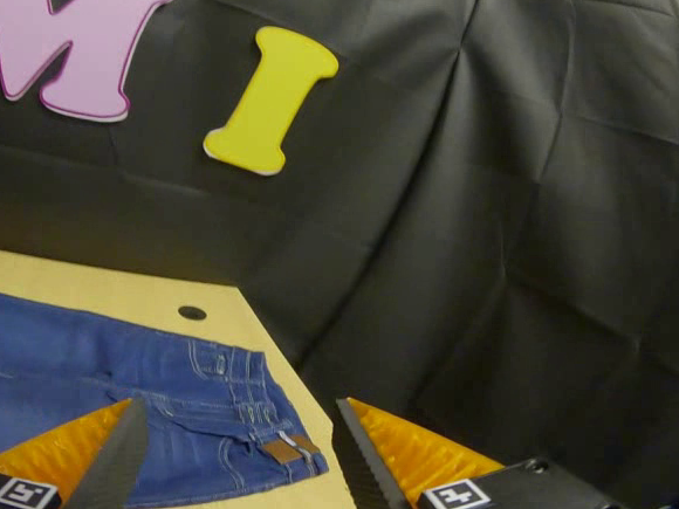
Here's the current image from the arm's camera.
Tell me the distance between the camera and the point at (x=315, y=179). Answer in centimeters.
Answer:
Roughly 70.8 cm
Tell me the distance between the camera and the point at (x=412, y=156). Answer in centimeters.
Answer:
Roughly 75.1 cm
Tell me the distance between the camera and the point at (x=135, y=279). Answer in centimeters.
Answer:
Roughly 61.6 cm
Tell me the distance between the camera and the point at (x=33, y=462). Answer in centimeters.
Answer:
Roughly 6.1 cm
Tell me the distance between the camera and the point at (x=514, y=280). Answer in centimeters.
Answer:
Roughly 67.2 cm
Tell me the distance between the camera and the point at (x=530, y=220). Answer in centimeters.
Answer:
Roughly 65.0 cm
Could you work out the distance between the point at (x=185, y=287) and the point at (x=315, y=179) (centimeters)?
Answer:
Roughly 34.6 cm
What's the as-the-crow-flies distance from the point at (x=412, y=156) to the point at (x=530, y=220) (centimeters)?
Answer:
Roughly 28.4 cm
